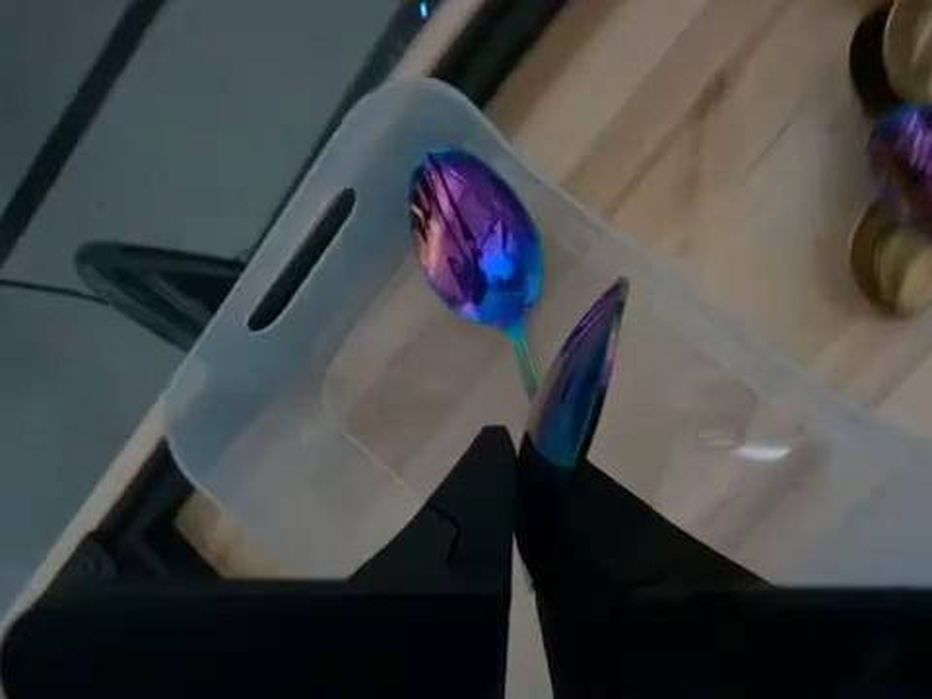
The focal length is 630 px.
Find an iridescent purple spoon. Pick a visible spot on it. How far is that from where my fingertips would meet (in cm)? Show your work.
Where the fingertips would meet: at (528, 465), depth ≈ 11.0 cm
Iridescent purple spoon: at (476, 239), depth ≈ 20.4 cm
Ahead = object depth - fingertip depth = 20.4 - 11.0 = 9.4 cm
Right of the fingertips ≈ -0.8 cm
Down from the fingertips ≈ -5.6 cm
Total distance = √(ahead² + right² + down²) = √(9.4² + (-0.8)² + (-5.6)²) = 11.0 cm
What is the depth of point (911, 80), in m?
0.19
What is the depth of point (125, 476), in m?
0.27
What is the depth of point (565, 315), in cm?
24.0
